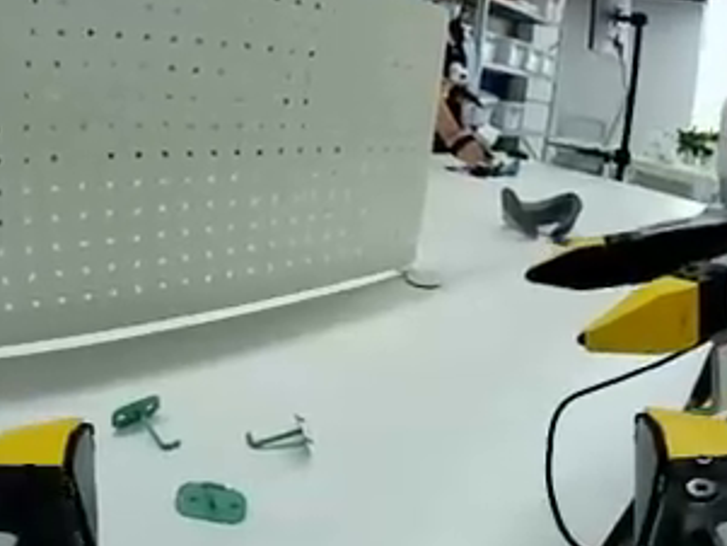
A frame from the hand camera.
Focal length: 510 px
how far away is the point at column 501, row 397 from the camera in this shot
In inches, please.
17.9 in.
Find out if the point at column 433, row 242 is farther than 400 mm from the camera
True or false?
True.
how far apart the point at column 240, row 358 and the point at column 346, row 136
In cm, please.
27.2 cm.
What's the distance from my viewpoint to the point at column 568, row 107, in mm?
5041 mm.
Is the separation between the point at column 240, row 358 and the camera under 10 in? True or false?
False.
